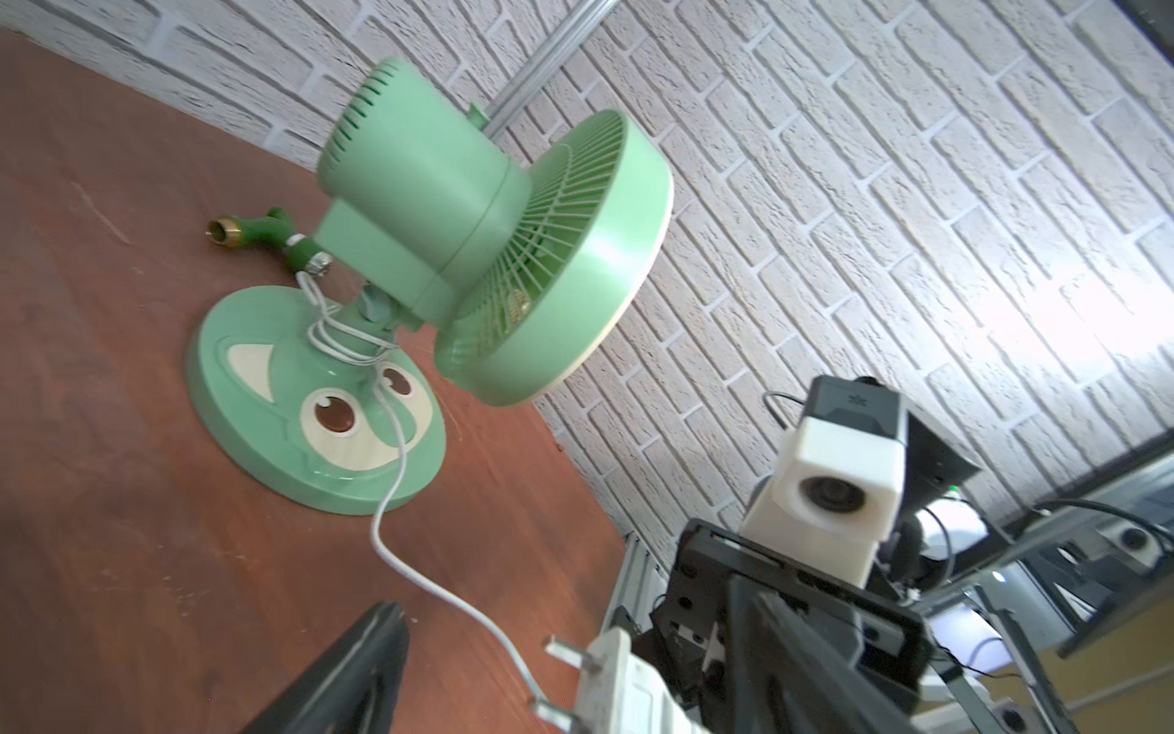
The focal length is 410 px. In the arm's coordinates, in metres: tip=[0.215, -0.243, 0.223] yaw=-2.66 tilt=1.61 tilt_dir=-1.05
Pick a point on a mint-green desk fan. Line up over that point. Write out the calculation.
Mint-green desk fan: pixel (503, 253)
Spot straight below the gripper: below the picture
Error right in the picture ≈ -0.065 m
Error up in the picture ≈ 0.212 m
Picture right, in the arm's axes = (cos(yaw), sin(yaw)) = (cos(-2.66), sin(-2.66)) = (-0.886, -0.463)
Picture up, in the arm's axes = (-sin(yaw), cos(yaw)) = (0.463, -0.886)
Move = error right × picture right + error up × picture up = -0.065 × (-0.886, -0.463) + 0.212 × (0.463, -0.886) = (0.156, -0.158) m
Target = tip + move = (0.215, -0.243) + (0.156, -0.158) = (0.371, -0.401) m
Length of the move = √(0.156² + (-0.158)²) = 0.222 m
Already lined up (within 0.02 m)? 0.222 ≥ 0.02, so no
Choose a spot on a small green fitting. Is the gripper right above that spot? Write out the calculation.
Small green fitting: pixel (271, 230)
Spot straight below the gripper: below the picture
Error right in the picture ≈ -0.219 m
Error up in the picture ≈ 0.336 m
Picture right, in the arm's axes = (cos(yaw), sin(yaw)) = (cos(-2.66), sin(-2.66)) = (-0.886, -0.463)
Picture up, in the arm's axes = (-sin(yaw), cos(yaw)) = (0.463, -0.886)
Move = error right × picture right + error up × picture up = -0.219 × (-0.886, -0.463) + 0.336 × (0.463, -0.886) = (0.350, -0.196) m
Target = tip + move = (0.215, -0.243) + (0.350, -0.196) = (0.565, -0.439) m
Length of the move = √(0.350² + (-0.196)²) = 0.401 m
Lined up (within 0.02 m)? 0.401 ≥ 0.02, so no
